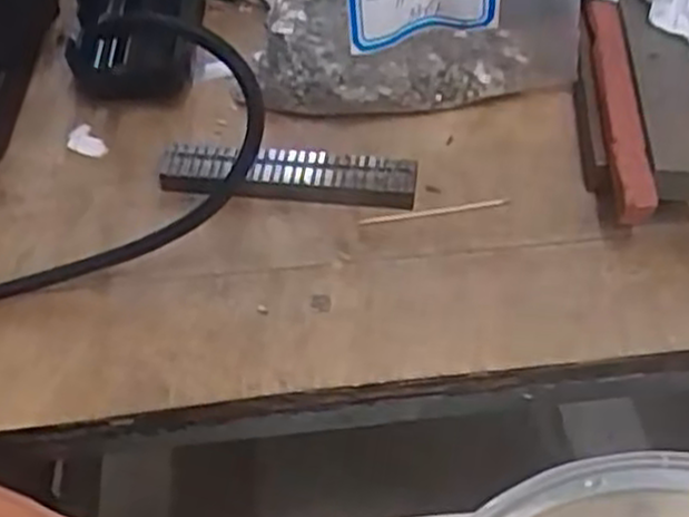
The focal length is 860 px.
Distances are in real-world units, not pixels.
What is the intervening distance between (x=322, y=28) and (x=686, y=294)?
175mm

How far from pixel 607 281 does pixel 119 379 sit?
173 mm

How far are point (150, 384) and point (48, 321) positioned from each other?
0.159 ft

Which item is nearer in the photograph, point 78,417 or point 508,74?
point 78,417

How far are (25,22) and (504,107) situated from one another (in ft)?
0.652

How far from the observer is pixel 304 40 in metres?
0.352

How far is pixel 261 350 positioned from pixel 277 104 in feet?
0.384

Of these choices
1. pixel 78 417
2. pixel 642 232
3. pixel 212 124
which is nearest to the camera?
pixel 78 417

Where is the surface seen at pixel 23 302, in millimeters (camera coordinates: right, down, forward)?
(-112, 15, 301)

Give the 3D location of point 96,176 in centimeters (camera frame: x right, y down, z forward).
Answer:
(-9.8, -3.2, 34.2)

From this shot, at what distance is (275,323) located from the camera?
0.298m

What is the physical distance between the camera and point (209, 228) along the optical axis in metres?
0.323

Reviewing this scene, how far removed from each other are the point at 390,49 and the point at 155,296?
5.29 inches

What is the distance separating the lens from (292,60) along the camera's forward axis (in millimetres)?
351

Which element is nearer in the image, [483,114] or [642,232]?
[642,232]

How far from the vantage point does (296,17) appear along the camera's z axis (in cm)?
35.7

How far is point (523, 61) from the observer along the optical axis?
37.3cm

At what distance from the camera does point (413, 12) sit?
1.059ft

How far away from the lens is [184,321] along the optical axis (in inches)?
11.67

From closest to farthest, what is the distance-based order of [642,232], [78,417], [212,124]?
[78,417], [642,232], [212,124]

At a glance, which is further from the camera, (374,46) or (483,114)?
(483,114)

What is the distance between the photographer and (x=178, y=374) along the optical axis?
0.927 feet

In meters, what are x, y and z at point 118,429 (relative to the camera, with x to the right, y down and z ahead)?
(-0.074, 0.056, 0.281)
